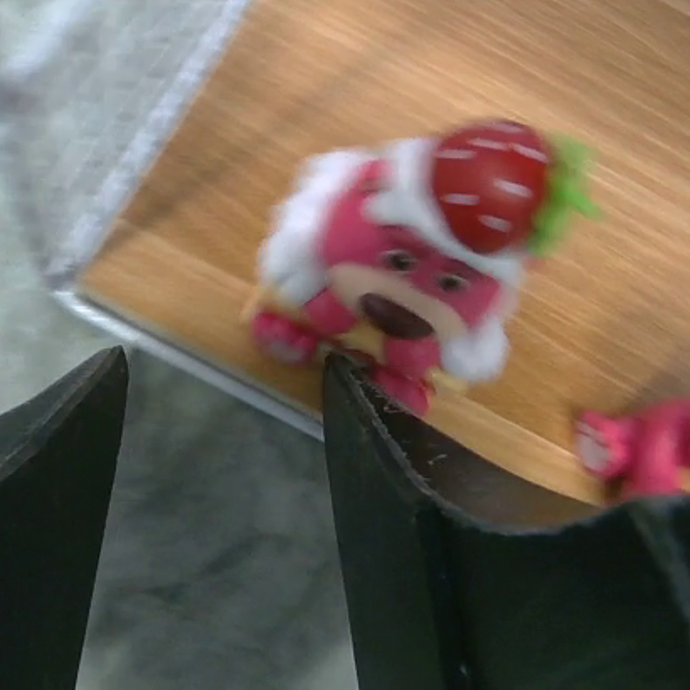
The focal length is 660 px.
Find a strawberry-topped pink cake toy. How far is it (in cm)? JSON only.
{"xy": [413, 236], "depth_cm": 10.6}
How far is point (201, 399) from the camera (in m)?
0.161
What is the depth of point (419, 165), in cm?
10.1
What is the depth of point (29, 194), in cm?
10.7
